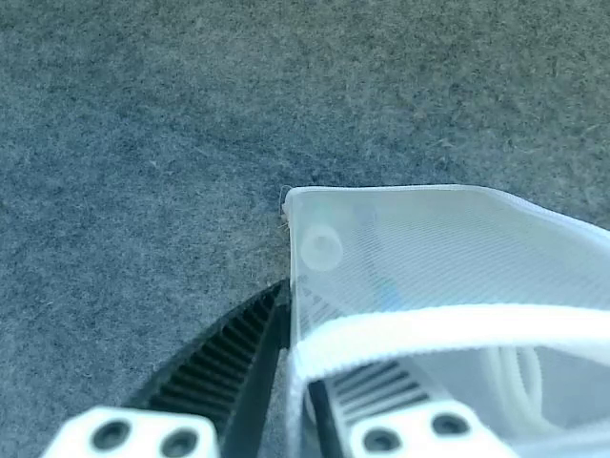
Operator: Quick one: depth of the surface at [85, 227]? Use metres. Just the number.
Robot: 0.285
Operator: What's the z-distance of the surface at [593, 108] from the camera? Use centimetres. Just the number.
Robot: 30.6
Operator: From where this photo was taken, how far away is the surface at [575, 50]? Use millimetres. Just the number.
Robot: 316
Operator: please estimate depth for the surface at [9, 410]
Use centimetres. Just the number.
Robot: 26.1
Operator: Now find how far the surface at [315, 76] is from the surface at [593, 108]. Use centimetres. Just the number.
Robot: 19.9
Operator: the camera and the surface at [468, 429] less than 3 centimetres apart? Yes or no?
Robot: no
